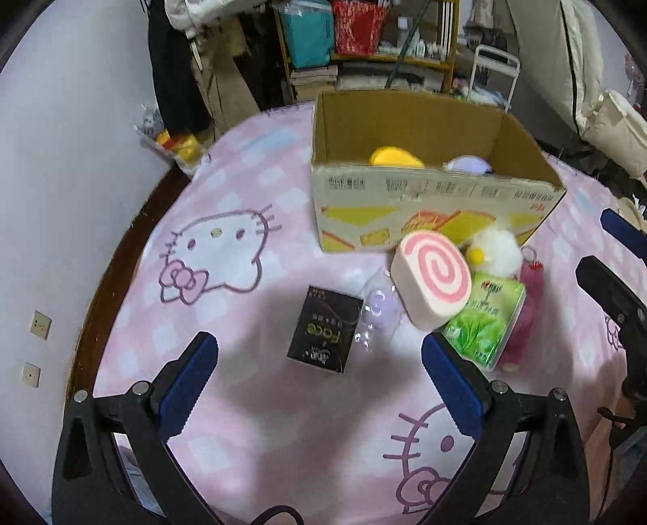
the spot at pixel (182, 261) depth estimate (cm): 28
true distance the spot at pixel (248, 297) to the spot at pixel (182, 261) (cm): 12
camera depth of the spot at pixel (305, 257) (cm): 25
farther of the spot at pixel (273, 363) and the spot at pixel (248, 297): spot at pixel (248, 297)
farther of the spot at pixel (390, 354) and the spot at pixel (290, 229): spot at pixel (290, 229)
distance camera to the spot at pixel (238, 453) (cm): 16
